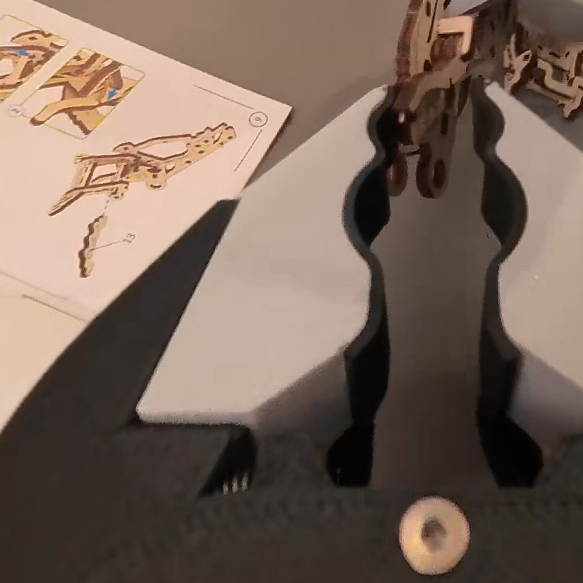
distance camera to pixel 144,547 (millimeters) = 61
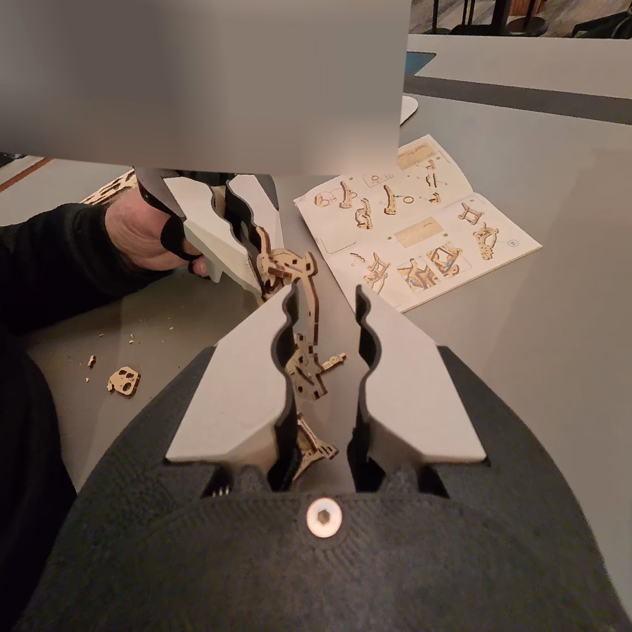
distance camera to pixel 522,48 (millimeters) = 403
